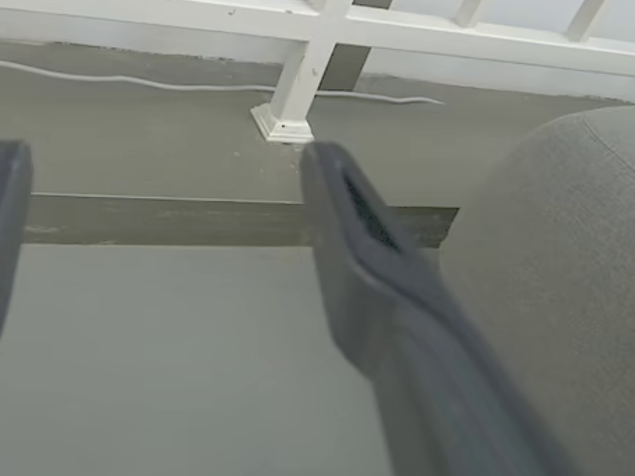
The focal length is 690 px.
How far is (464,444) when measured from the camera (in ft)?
0.231

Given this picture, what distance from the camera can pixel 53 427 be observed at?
58.2cm

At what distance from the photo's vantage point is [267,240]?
83.9cm

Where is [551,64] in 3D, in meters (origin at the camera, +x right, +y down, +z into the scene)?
(0.310, -0.237, 0.992)

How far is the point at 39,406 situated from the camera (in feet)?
1.931

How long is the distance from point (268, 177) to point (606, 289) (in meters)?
0.376

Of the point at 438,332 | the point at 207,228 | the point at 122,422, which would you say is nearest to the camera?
the point at 438,332

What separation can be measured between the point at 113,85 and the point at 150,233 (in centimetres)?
23.4

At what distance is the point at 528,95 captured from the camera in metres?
1.296

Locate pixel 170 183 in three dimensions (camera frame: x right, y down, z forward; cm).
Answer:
(-16.2, -5.9, 76.0)

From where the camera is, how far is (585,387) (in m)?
0.613

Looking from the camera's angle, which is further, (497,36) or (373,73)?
(373,73)

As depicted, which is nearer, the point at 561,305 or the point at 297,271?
the point at 561,305

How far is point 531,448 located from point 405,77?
3.789 feet

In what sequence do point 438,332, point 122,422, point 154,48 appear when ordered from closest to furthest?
point 438,332, point 122,422, point 154,48

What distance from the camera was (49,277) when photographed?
686mm

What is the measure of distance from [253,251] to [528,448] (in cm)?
76.8

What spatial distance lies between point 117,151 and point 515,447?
0.749 meters

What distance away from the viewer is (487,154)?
1.073 metres

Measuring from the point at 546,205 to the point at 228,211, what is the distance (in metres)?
0.320

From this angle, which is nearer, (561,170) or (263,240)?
(561,170)

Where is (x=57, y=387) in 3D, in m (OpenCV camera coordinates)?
(-0.232, 0.138, 0.609)

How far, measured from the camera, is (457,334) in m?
0.079
